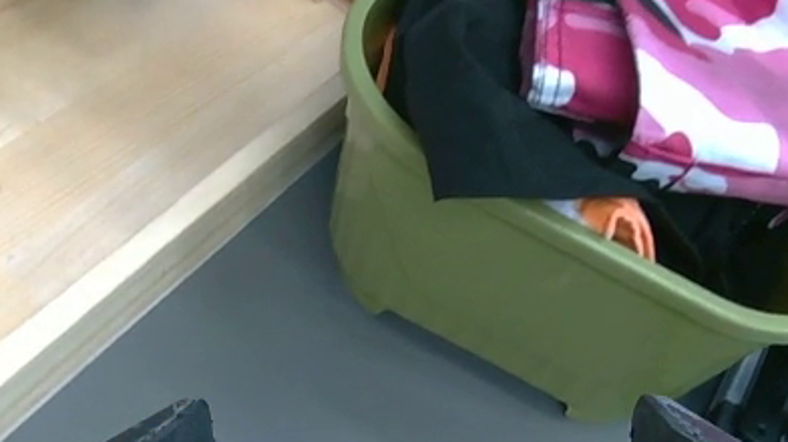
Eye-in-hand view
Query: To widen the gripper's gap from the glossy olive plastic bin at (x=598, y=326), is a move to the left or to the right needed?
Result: left
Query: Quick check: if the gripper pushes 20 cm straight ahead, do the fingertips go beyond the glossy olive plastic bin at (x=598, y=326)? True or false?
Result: true
